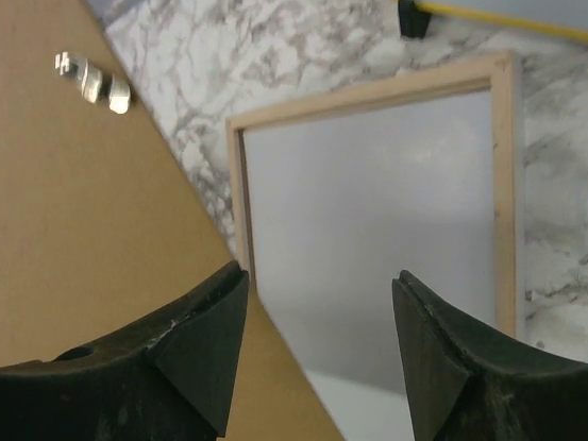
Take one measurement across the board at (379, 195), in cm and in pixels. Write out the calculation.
Actual span: about 28.7 cm
Edge pixels: (370, 84), (396, 390)
Apparent span = sqrt((396 - 370)^2 + (390 - 84)^2) = 307 px
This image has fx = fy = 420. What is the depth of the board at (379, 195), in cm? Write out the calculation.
Distance from the camera = focal length * actual span / apparent span = 420 * 28.7 / 307 = 39.3 cm
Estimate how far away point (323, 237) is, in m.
0.443
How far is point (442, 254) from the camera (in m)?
0.348
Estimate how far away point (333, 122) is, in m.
0.409
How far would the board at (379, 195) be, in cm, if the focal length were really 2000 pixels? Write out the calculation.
Distance from the camera = focal length * actual span / apparent span = 2000 * 28.7 / 307 = 187.0 cm
